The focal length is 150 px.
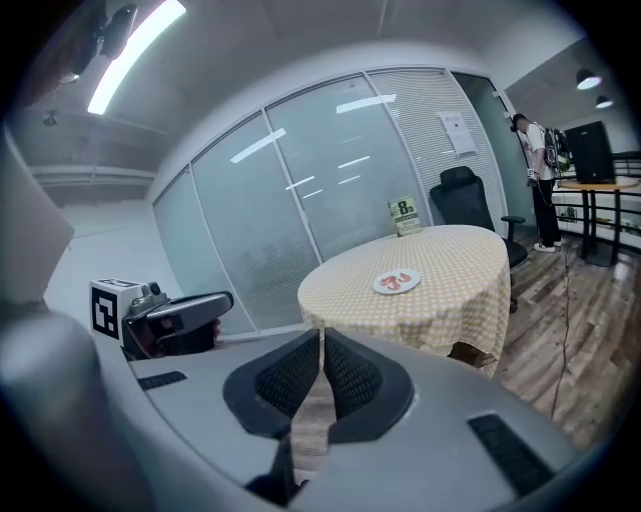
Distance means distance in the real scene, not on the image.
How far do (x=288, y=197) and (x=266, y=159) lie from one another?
44.7cm

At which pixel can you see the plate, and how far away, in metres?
[396,282], 0.434 metres

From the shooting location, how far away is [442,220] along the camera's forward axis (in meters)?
1.132

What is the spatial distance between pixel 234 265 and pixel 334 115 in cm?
179.8

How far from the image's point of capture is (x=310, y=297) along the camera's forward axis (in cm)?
59.3

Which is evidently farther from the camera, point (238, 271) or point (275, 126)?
point (238, 271)

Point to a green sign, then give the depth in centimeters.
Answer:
(403,216), 91.2 centimeters

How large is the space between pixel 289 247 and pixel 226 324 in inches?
57.43

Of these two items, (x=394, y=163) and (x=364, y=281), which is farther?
(x=394, y=163)

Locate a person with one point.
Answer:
[541, 169]

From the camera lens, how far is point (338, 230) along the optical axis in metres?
1.302

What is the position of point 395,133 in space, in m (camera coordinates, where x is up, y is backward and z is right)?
(1.082, -1.046, 0.648)

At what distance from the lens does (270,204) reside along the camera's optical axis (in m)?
1.329

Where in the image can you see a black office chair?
[462,205]

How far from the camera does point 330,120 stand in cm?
109.5

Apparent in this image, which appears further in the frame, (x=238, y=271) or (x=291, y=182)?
(x=238, y=271)

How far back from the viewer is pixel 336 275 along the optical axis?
737 millimetres

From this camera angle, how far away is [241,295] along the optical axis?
1.591m

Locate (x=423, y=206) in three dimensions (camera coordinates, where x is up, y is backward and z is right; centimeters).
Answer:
(43.2, -115.4, 89.2)

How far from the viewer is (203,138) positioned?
124.0cm

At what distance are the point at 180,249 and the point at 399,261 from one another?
245.2 cm
